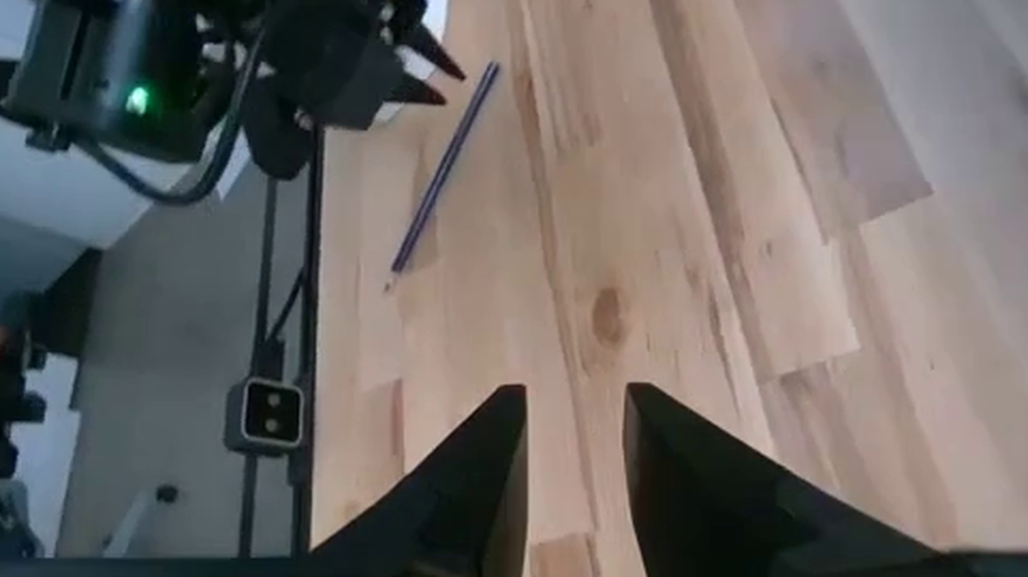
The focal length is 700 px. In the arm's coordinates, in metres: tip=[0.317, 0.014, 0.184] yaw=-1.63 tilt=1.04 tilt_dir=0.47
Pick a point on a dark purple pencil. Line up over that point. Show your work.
Dark purple pencil: at (492, 69)
Spot straight below the gripper: (914, 546)
Error right in the picture ≈ -0.188 m
Error up in the picture ≈ 0.332 m
Picture right, in the arm's axes = (cos(yaw), sin(yaw)) = (cos(-1.63), sin(-1.63)) = (-0.059, -0.998)
Picture up, in the arm's axes = (-sin(yaw), cos(yaw)) = (0.998, -0.059)
Move = error right × picture right + error up × picture up = -0.188 × (-0.059, -0.998) + 0.332 × (0.998, -0.059) = (0.342, 0.168) m
Target = tip + move = (0.317, 0.014) + (0.342, 0.168) = (0.659, 0.182) m
Length of the move = √(0.342² + 0.168²) = 0.381 m
Lined up already (within 0.02 m)? 0.381 ≥ 0.02, so no
